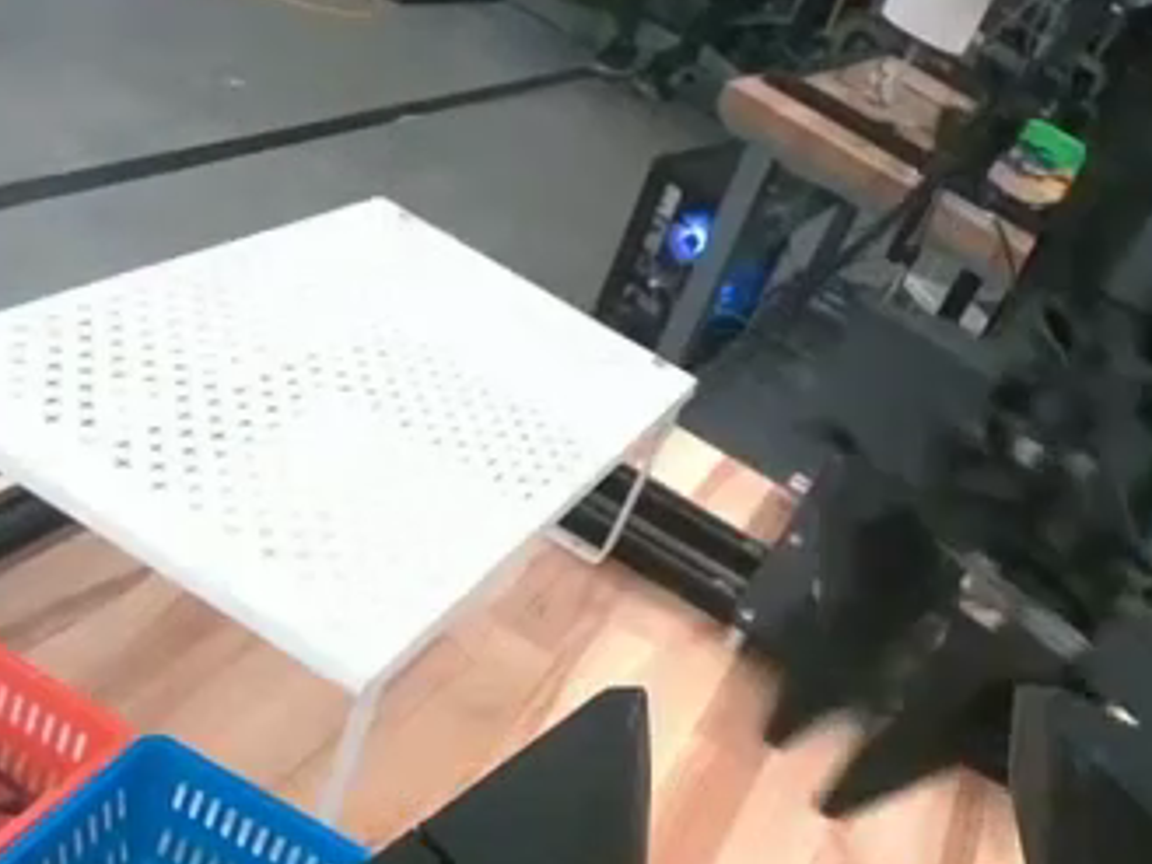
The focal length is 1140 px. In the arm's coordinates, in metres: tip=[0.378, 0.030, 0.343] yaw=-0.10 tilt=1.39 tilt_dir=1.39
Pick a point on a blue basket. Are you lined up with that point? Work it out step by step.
Blue basket: pixel (169, 844)
Spot straight below the gripper: below the image
Gap right in the image ≈ -0.111 m
Gap up in the image ≈ 0.225 m
Image right, in the arm's axes = (cos(yaw), sin(yaw)) = (cos(-0.10), sin(-0.10)) = (0.995, -0.100)
Image up, in the arm's axes = (-sin(yaw), cos(yaw)) = (0.100, 0.995)
Move = gap right × image right + gap up × image up = -0.111 × (0.995, -0.100) + 0.225 × (0.100, 0.995) = (-0.088, 0.235) m
New position = tip + move = (0.378, 0.030) + (-0.088, 0.235) = (0.290, 0.265) m
Distance to move = √((-0.088)² + 0.235²) = 0.251 m
Lined up (within 0.02 m)? 0.251 ≥ 0.02, so no
